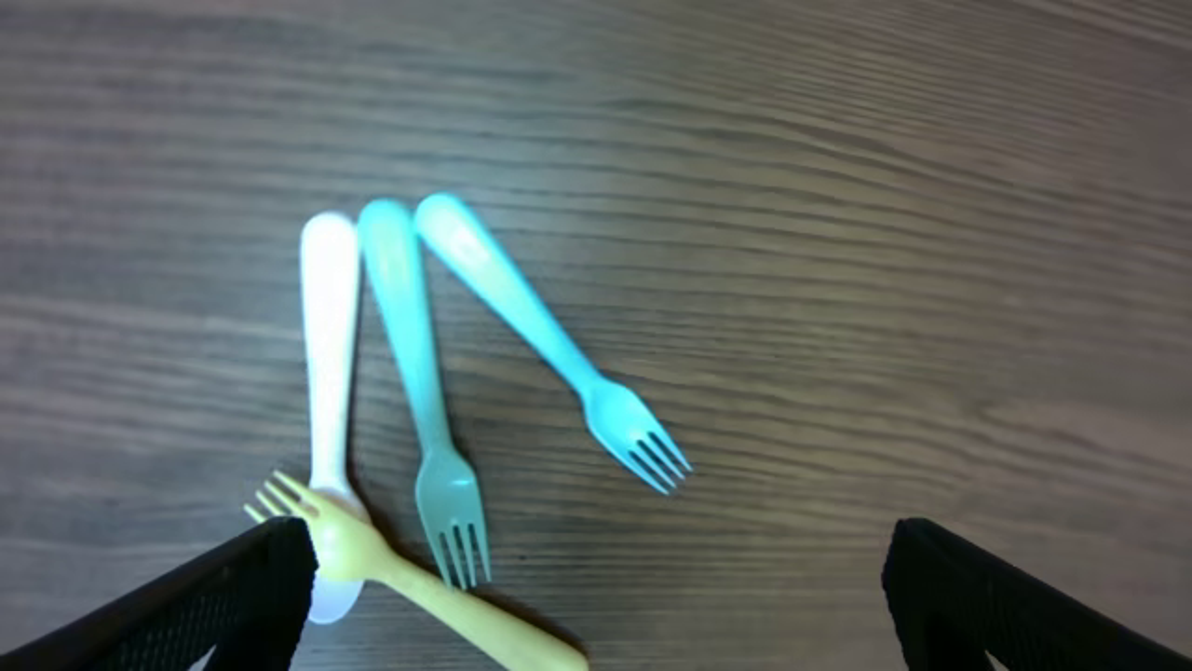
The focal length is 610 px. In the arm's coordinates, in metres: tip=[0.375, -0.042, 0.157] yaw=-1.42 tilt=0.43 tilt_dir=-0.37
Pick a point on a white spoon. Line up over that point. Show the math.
White spoon: at (328, 254)
Where the gripper would land: (504, 393)
Offset right in the picture ≈ -0.069 m
Offset up in the picture ≈ 0.058 m
Picture right, in the arm's axes = (cos(yaw), sin(yaw)) = (cos(-1.42), sin(-1.42)) = (0.150, -0.989)
Picture up, in the arm's axes = (-sin(yaw), cos(yaw)) = (0.989, 0.150)
Move = offset right · picture right + offset up · picture up = -0.069 · (0.150, -0.989) + 0.058 · (0.989, 0.150) = (0.047, 0.077) m
New position = tip + move = (0.375, -0.042) + (0.047, 0.077) = (0.422, 0.035) m
Distance to move = √(0.047² + 0.077²) = 0.090 m
Lined up before moving (within 0.02 m)? 0.090 ≥ 0.02, so no
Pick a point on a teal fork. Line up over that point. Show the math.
Teal fork: at (444, 487)
Where the gripper would land: (504, 393)
Offset right in the picture ≈ -0.026 m
Offset up in the picture ≈ -0.037 m
Picture right, in the arm's axes = (cos(yaw), sin(yaw)) = (cos(-1.42), sin(-1.42)) = (0.150, -0.989)
Picture up, in the arm's axes = (-sin(yaw), cos(yaw)) = (0.989, 0.150)
Move = offset right · picture right + offset up · picture up = -0.026 · (0.150, -0.989) + (-0.037) · (0.989, 0.150) = (-0.040, 0.020) m
New position = tip + move = (0.375, -0.042) + (-0.040, 0.020) = (0.335, -0.022) m
Distance to move = √((-0.040)² + 0.020²) = 0.045 m
Lined up before moving (within 0.02 m)? 0.045 ≥ 0.02, so no
